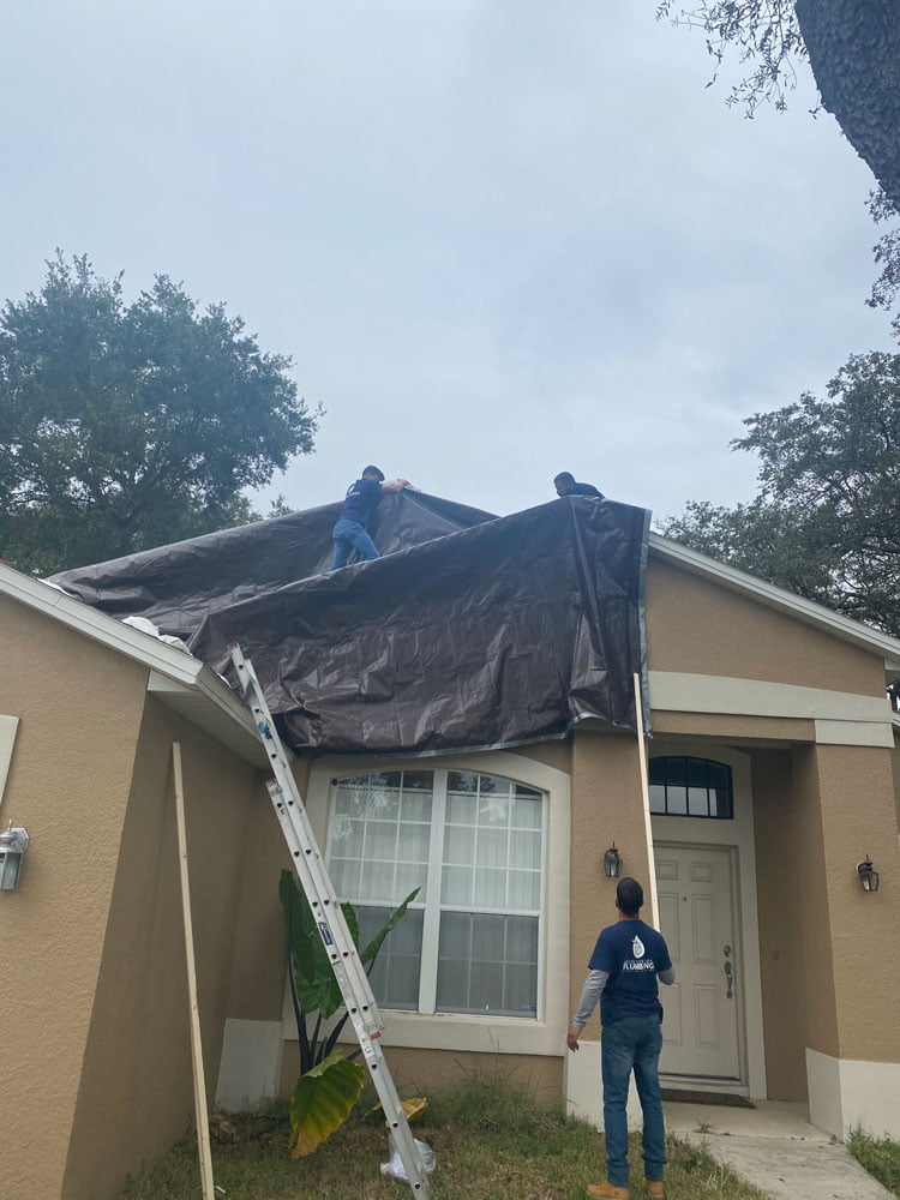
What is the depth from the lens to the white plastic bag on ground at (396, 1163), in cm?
522.7
